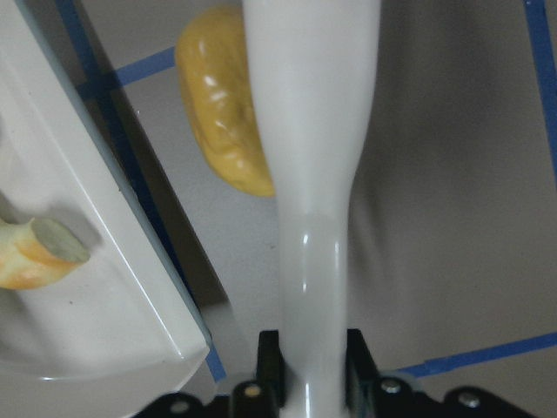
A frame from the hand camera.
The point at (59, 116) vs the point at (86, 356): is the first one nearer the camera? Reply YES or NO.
YES
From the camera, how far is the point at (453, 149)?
~22.9 centimetres
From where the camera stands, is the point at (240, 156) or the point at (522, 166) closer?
the point at (240, 156)
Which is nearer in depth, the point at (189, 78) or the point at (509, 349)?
the point at (189, 78)
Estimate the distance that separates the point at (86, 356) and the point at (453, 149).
~27.5 centimetres
